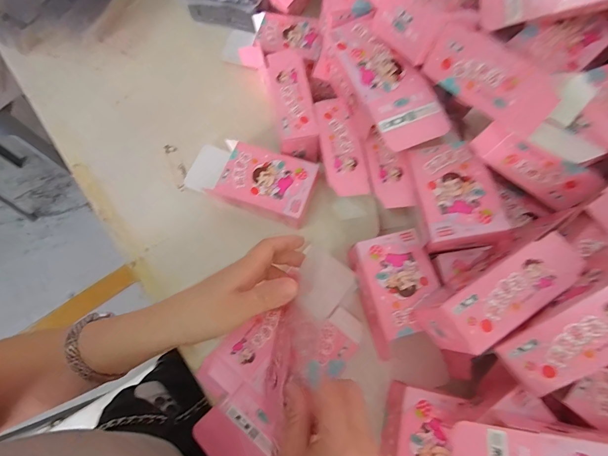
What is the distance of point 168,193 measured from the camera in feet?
1.433

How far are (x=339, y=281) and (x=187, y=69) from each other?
1.243ft

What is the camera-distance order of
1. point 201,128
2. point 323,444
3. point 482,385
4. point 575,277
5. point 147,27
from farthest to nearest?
point 147,27, point 201,128, point 482,385, point 575,277, point 323,444

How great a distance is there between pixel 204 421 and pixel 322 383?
0.553 feet

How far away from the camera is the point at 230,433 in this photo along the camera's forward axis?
345 mm

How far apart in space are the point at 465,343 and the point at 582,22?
355mm

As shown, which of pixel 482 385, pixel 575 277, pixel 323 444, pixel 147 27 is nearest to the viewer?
pixel 323 444

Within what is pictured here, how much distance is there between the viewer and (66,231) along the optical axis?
3.975ft

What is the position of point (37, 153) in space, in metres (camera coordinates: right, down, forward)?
(-1.012, -0.282, 1.287)

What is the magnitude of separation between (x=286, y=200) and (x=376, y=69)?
0.553ft

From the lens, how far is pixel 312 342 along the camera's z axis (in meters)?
0.372

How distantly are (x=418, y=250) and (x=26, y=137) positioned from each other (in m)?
1.467

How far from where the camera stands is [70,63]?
50.3 cm

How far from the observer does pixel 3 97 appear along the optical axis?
2.620ft

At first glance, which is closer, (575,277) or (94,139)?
(575,277)

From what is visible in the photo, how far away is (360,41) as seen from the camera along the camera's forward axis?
37.1 centimetres

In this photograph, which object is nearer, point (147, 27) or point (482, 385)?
point (482, 385)

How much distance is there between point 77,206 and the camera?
1.224 m

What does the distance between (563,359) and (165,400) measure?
468 mm

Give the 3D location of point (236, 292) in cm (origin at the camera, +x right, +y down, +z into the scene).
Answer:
(-5.4, 5.1, 26.9)

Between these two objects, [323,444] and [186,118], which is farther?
[186,118]

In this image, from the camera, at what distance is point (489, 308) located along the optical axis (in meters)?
0.276

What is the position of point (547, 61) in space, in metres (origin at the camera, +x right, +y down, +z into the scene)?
(0.236, -0.161, 0.328)
